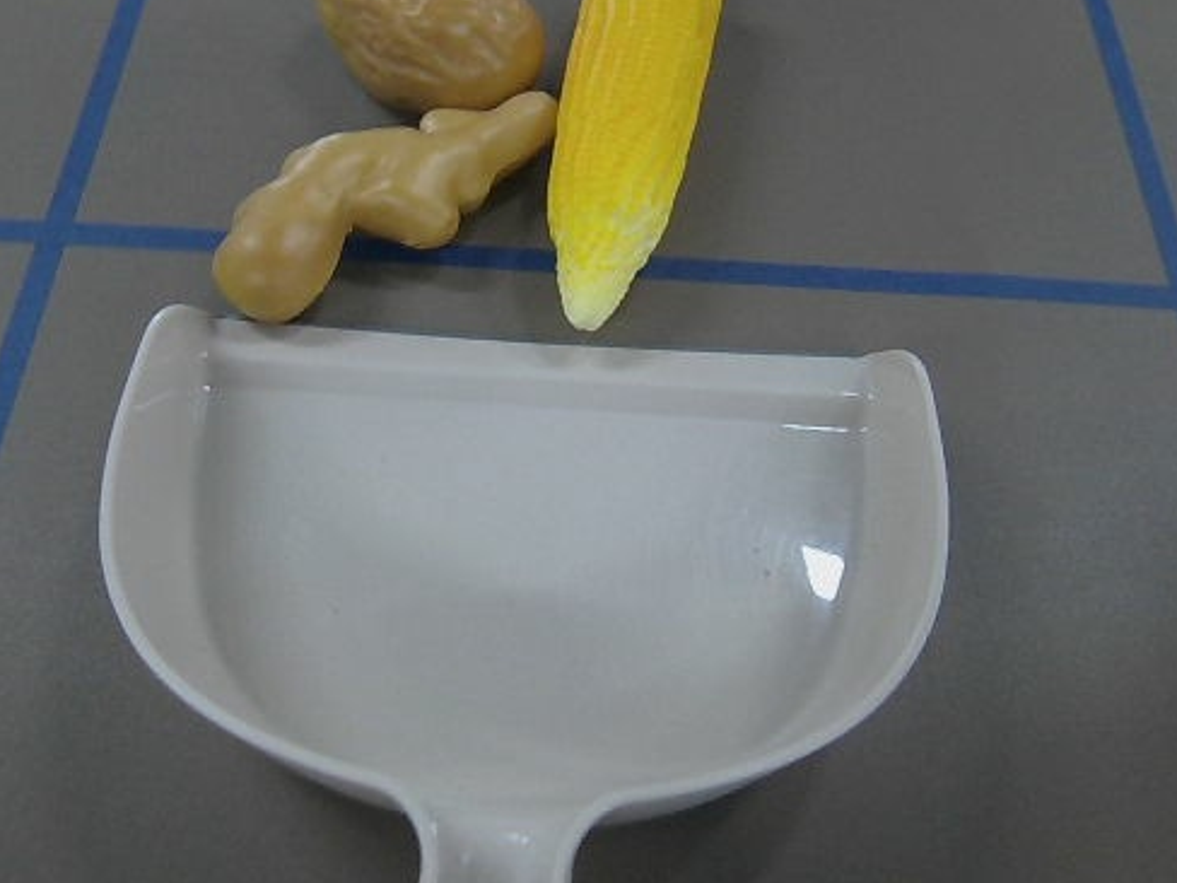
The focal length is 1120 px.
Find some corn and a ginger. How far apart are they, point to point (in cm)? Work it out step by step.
Corn: at (640, 54), depth ≈ 37.5 cm
Ginger: at (399, 184), depth ≈ 36.9 cm
Gap in the image plane ≈ 9.2 cm
Depth gap = 37.5 − 36.9 = 0.6 cm
Straight-line distance = √(gap in the image plane² + depth gap²) = √(9.2² + 0.6²) = 9.2 cm
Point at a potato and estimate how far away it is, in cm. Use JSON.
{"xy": [430, 22], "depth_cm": 38.4}
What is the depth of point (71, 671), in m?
0.312
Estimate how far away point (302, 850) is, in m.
0.290
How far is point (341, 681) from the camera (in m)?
0.311
